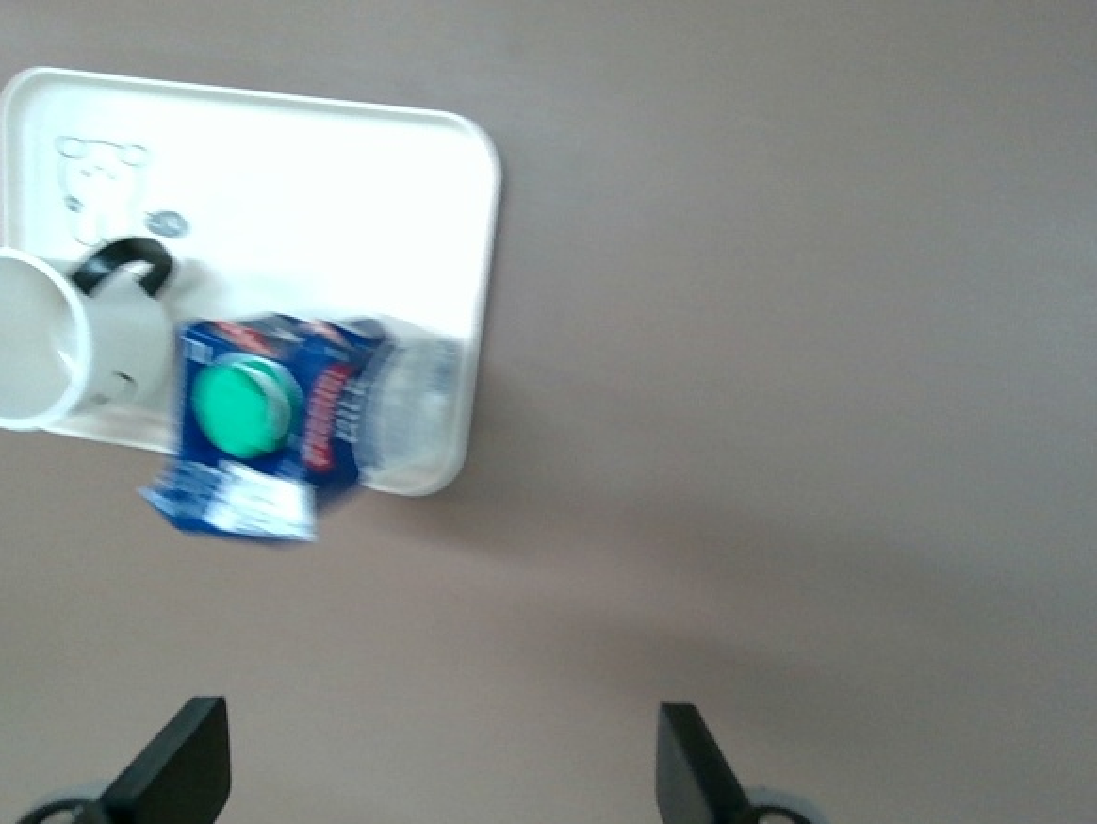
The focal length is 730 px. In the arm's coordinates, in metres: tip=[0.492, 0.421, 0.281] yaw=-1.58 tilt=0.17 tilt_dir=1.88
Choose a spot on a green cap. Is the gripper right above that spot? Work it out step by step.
Green cap: pixel (244, 400)
Where the gripper would land: (551, 475)
Error right in the image ≈ -0.086 m
Error up in the image ≈ 0.064 m
Image right, in the arm's axes = (cos(yaw), sin(yaw)) = (cos(-1.58), sin(-1.58)) = (-0.009, -1.000)
Image up, in the arm's axes = (-sin(yaw), cos(yaw)) = (1.000, -0.009)
Move = error right × image right + error up × image up = -0.086 × (-0.009, -1.000) + 0.064 × (1.000, -0.009) = (0.065, 0.085) m
Target = tip + move = (0.492, 0.421) + (0.065, 0.085) = (0.557, 0.506) m
Length of the move = √(0.065² + 0.085²) = 0.107 m
Lined up (within 0.02 m)? 0.107 ≥ 0.02, so no
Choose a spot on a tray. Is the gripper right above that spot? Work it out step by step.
Tray: pixel (294, 206)
Where the gripper would land: (551, 475)
Error right in the image ≈ -0.150 m
Error up in the image ≈ 0.161 m
Image right, in the arm's axes = (cos(yaw), sin(yaw)) = (cos(-1.58), sin(-1.58)) = (-0.009, -1.000)
Image up, in the arm's axes = (-sin(yaw), cos(yaw)) = (1.000, -0.009)
Move = error right × image right + error up × image up = -0.150 × (-0.009, -1.000) + 0.161 × (1.000, -0.009) = (0.162, 0.149) m
Target = tip + move = (0.492, 0.421) + (0.162, 0.149) = (0.654, 0.570) m
Length of the move = √(0.162² + 0.149²) = 0.220 m
Lined up (within 0.02 m)? 0.220 ≥ 0.02, so no
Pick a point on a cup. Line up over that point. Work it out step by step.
Cup: pixel (34, 347)
Where the gripper would land: (551, 475)
Error right in the image ≈ -0.300 m
Error up in the image ≈ 0.080 m
Image right, in the arm's axes = (cos(yaw), sin(yaw)) = (cos(-1.58), sin(-1.58)) = (-0.009, -1.000)
Image up, in the arm's axes = (-sin(yaw), cos(yaw)) = (1.000, -0.009)
Move = error right × image right + error up × image up = -0.300 × (-0.009, -1.000) + 0.080 × (1.000, -0.009) = (0.083, 0.299) m
Target = tip + move = (0.492, 0.421) + (0.083, 0.299) = (0.575, 0.720) m
Length of the move = √(0.083² + 0.299²) = 0.310 m
Lined up before the move (within 0.02 m)? 0.310 ≥ 0.02, so no
